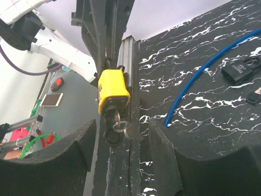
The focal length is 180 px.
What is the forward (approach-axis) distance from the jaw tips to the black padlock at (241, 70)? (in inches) 10 inches in the pointing direction.
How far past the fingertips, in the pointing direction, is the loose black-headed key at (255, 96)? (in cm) The loose black-headed key at (255, 96): 18 centimeters.
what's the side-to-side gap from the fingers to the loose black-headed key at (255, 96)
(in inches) Close to 12 inches right.
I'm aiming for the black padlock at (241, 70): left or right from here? For the black padlock at (241, 70), it's right.
